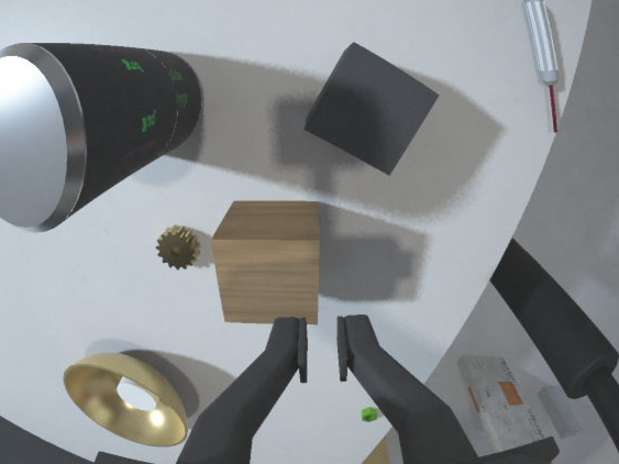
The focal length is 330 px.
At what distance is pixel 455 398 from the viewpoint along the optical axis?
1.654m

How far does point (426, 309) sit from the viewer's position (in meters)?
0.252

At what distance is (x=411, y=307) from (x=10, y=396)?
2.137ft

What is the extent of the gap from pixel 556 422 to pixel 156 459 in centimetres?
224.7

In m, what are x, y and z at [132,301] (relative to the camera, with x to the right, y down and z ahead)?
(-0.151, 0.058, 0.252)

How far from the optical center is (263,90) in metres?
0.183

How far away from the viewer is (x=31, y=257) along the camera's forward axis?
235 mm

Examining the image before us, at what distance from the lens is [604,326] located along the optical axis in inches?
57.16

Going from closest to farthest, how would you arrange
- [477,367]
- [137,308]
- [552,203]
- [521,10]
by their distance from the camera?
1. [521,10]
2. [137,308]
3. [552,203]
4. [477,367]

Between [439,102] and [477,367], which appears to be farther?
[477,367]

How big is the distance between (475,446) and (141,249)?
2798 mm

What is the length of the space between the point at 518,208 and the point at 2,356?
63.4 centimetres

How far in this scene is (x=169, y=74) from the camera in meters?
0.139

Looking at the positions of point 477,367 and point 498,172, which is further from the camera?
point 477,367

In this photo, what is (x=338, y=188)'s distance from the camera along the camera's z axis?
0.209 metres

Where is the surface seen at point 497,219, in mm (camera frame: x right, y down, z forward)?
(137, -10, 216)

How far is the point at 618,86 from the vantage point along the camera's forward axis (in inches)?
34.34
